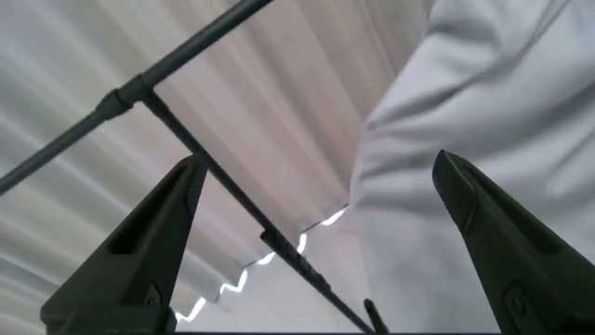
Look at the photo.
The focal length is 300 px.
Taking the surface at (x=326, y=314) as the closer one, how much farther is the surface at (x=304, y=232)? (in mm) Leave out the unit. 360
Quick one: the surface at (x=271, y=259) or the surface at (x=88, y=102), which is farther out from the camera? surface at (x=271, y=259)
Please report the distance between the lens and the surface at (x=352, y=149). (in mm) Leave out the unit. 1365
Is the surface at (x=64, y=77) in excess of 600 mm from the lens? Yes
